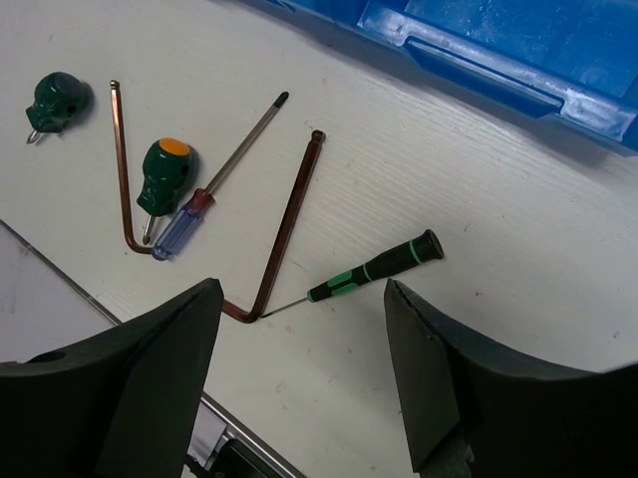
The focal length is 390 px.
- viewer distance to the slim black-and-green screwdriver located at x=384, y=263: 24.9cm
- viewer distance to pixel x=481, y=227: 23.4cm
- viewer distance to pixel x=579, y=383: 4.2cm
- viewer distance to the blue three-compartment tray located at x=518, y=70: 17.1cm
